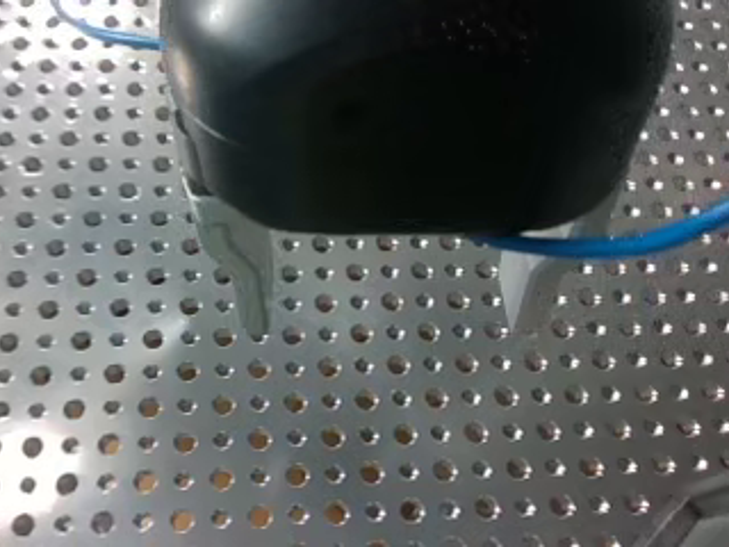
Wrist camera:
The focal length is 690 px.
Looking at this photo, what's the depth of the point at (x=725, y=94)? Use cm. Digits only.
35.6
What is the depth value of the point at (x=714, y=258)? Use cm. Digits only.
31.1
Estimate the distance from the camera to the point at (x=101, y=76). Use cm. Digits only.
32.9
